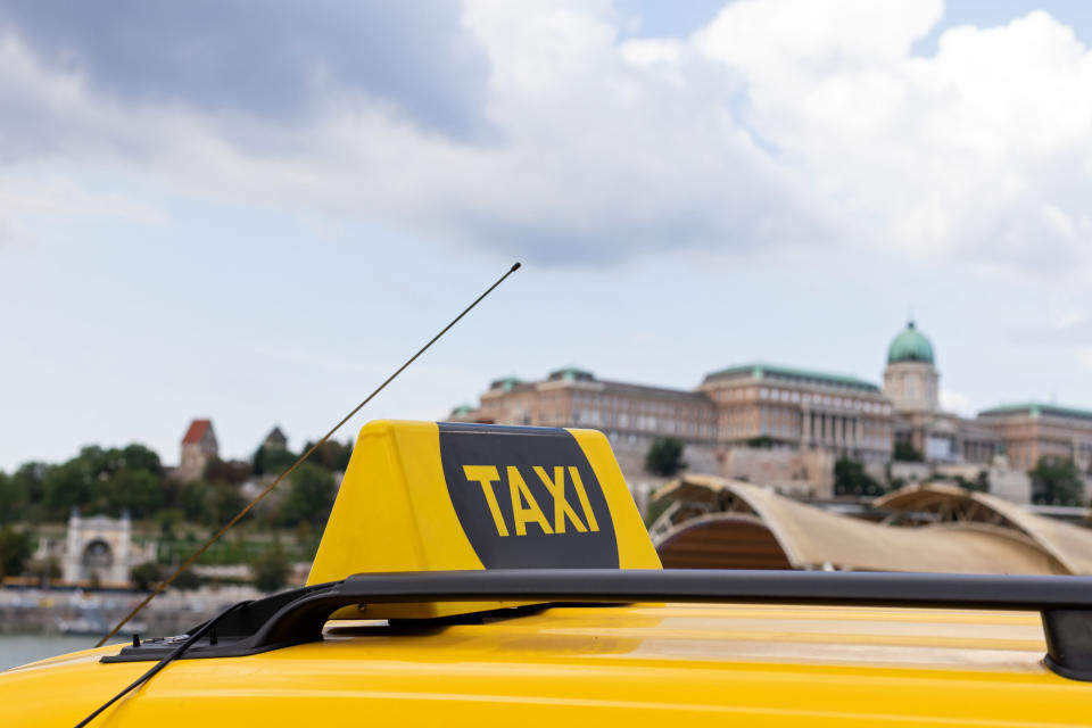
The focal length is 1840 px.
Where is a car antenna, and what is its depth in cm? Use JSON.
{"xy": [297, 464], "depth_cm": 187.3}
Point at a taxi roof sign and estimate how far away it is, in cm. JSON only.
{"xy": [478, 505], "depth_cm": 187.5}
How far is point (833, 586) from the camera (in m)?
1.848
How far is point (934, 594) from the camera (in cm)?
184.6
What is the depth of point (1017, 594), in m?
1.846
